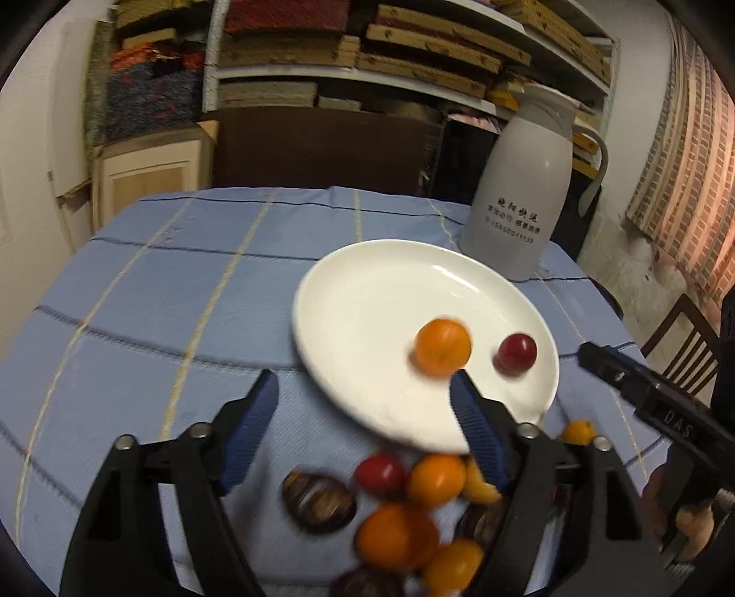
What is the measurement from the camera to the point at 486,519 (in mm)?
125

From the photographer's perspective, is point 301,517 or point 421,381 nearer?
point 301,517

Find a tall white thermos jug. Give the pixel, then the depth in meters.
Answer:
(524, 192), 0.315 meters

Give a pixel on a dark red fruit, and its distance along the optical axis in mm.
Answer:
[517,354], 223 mm

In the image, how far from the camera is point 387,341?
0.255m

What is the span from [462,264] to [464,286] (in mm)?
29

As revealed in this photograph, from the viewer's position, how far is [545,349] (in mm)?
243

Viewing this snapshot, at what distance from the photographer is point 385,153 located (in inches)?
39.43

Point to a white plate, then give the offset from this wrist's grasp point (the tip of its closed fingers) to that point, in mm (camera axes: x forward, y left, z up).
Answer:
[367, 295], offset (166, -5, 43)

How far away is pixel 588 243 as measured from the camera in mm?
1229

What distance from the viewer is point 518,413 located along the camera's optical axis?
0.640ft

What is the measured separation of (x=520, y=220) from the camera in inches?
13.18

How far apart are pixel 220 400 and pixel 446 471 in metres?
0.167

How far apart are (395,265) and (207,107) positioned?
107.6cm

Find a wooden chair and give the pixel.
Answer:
(681, 307)

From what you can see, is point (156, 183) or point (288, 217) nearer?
point (288, 217)

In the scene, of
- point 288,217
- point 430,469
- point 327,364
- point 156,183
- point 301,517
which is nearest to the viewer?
point 301,517

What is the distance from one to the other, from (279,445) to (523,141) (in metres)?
0.434

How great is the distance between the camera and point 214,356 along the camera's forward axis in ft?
0.710

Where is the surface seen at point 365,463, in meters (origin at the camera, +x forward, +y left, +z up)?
(0.153, -0.002, -0.098)

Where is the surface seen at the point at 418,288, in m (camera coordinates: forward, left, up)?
(0.322, -0.063, 0.016)
